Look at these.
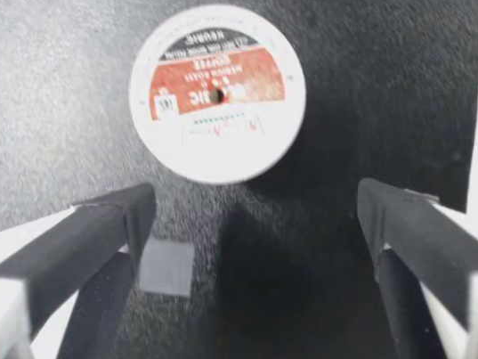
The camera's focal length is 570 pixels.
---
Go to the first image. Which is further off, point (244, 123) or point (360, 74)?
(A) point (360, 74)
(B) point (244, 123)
A
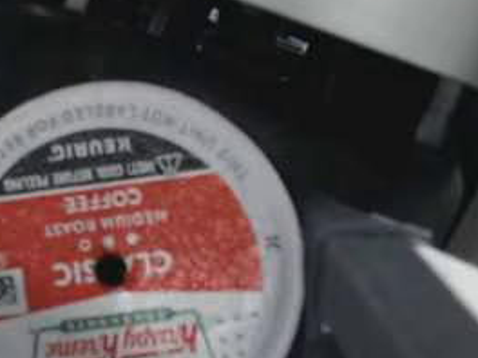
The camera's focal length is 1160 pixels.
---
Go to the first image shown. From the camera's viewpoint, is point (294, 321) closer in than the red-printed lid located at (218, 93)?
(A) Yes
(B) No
B
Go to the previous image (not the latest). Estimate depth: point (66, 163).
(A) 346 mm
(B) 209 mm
B
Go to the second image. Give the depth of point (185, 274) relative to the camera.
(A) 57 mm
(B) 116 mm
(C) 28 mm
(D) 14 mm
B
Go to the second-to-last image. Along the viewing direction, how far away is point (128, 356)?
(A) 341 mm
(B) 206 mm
B
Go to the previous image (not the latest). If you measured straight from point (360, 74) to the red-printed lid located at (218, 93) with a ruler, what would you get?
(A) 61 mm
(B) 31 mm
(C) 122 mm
A
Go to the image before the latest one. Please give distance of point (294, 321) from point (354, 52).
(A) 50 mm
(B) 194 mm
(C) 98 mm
C
